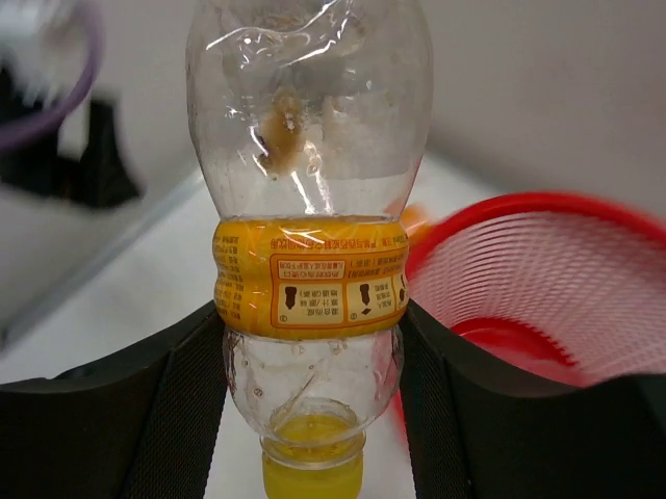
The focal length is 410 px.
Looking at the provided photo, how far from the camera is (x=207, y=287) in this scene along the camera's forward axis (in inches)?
23.68

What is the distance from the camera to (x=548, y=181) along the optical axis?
0.513m

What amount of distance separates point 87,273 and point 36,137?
39.0cm

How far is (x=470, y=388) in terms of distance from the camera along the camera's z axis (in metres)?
0.068

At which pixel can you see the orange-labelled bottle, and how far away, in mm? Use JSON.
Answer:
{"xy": [306, 281], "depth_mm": 98}

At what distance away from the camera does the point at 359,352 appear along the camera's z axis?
0.106 m

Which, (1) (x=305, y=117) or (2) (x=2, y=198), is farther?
(2) (x=2, y=198)

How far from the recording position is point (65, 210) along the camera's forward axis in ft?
1.988

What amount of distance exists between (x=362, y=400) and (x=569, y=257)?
0.322 m

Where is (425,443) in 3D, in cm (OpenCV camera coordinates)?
(2.2, 4.6, 9.9)

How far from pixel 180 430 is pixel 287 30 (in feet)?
0.334

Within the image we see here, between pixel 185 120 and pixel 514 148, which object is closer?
pixel 514 148

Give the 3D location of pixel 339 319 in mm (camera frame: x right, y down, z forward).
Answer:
(2, 16, 100)

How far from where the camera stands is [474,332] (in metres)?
0.479

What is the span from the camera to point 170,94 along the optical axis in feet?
2.089

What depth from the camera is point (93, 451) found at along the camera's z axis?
0.062 meters

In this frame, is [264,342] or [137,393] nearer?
[137,393]

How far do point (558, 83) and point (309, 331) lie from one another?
432 millimetres
